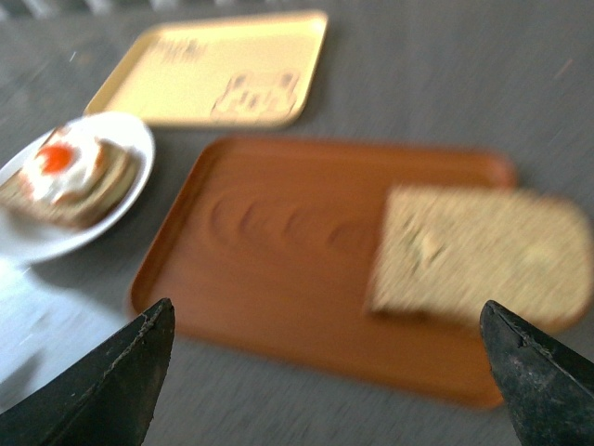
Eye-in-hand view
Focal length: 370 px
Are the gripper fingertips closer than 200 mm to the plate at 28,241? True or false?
false
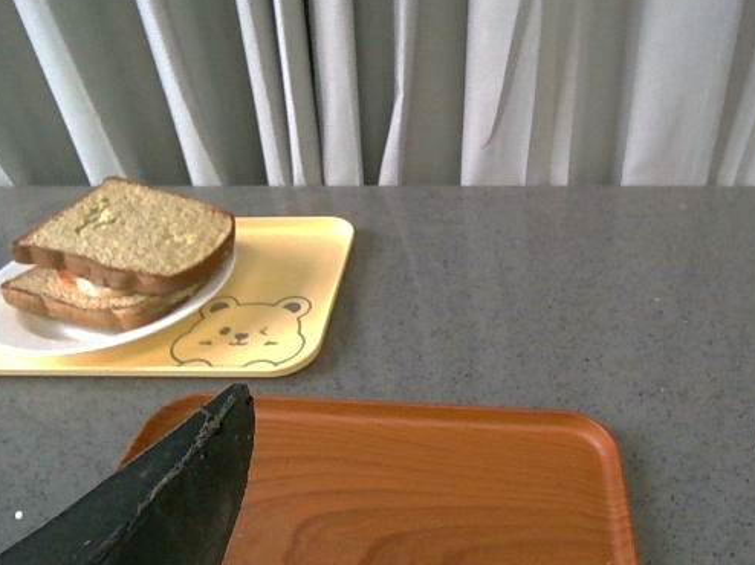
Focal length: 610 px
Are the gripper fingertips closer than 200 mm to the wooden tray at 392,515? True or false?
false
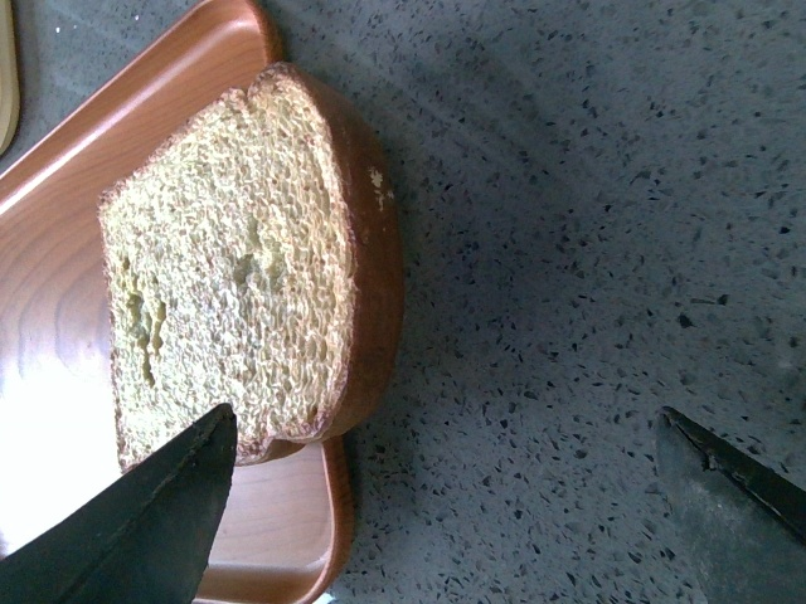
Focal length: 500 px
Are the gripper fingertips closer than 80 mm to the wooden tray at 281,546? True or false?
false
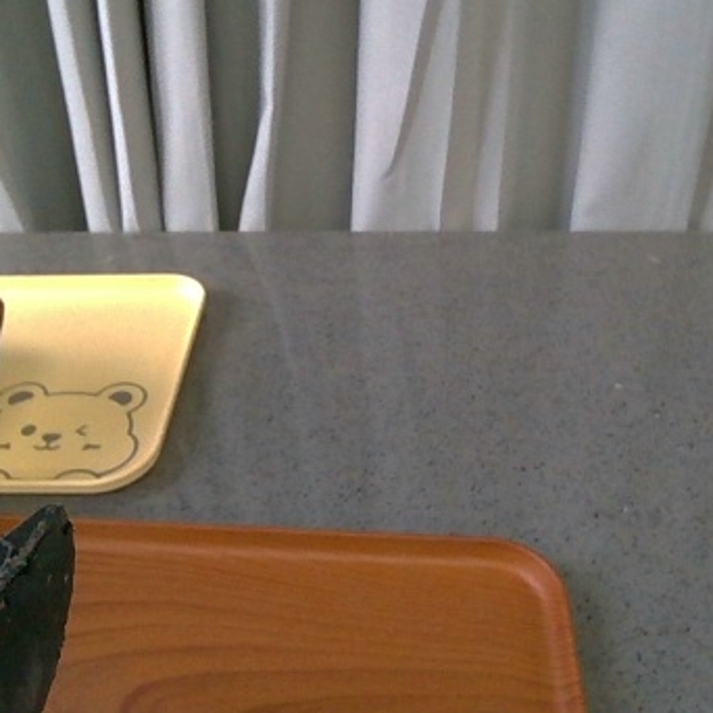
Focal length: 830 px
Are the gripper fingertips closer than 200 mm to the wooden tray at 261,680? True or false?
false
